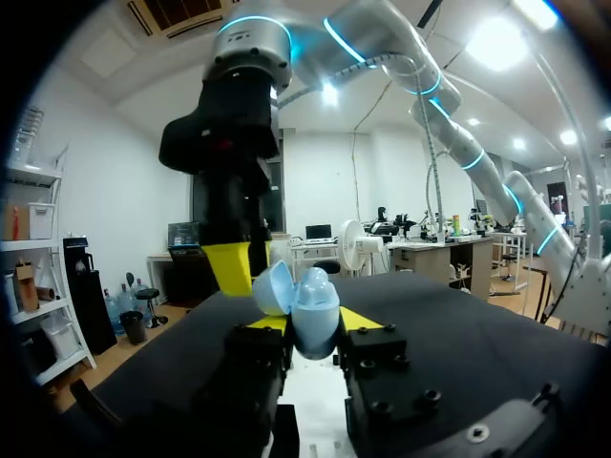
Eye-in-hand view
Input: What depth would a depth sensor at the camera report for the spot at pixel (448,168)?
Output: Roughly 2.65m.
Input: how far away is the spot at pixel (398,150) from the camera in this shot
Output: Its depth is about 2.63m.
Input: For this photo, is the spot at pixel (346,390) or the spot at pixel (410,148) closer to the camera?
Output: The spot at pixel (346,390) is the nearer one.
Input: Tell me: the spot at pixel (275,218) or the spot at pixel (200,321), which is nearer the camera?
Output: The spot at pixel (200,321) is in front.
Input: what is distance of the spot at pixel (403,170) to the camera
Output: 2.63m or so.
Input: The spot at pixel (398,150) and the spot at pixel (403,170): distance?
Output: About 0.32m.
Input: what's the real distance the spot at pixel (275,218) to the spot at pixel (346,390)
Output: 2.78m or so.
